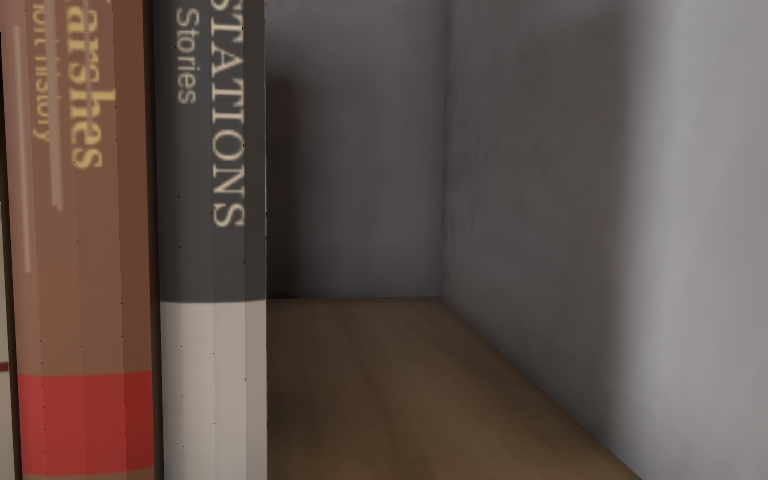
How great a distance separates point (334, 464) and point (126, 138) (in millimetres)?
142

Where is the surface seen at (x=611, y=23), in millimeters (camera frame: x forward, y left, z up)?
(278, -86, 82)

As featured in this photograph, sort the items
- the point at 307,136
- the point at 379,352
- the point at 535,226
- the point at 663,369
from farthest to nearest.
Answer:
the point at 307,136 > the point at 379,352 > the point at 535,226 > the point at 663,369

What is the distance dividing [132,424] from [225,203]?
61 millimetres

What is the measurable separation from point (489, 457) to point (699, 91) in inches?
5.73

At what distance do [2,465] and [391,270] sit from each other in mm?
383

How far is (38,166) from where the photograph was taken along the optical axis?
0.18 metres

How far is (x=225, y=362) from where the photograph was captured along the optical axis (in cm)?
19.5

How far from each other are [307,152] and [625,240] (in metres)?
0.31

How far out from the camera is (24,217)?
0.18 m

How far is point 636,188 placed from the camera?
0.26 m

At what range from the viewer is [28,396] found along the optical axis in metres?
0.18

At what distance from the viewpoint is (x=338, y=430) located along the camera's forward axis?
0.29 meters

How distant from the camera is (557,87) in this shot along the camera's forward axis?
330mm

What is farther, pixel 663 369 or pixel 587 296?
pixel 587 296

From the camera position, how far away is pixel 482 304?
0.45 meters

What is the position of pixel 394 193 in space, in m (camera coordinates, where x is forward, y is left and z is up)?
(0.545, -0.008, 0.034)

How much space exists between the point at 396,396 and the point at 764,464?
17.1cm

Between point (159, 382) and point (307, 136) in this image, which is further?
point (307, 136)

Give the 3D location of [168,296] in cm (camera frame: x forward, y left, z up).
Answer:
(19.2, 5.6, -1.5)

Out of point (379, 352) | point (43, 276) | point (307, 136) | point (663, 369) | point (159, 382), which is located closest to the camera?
point (43, 276)

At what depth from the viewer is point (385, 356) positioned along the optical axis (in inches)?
15.66

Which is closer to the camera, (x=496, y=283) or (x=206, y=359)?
(x=206, y=359)
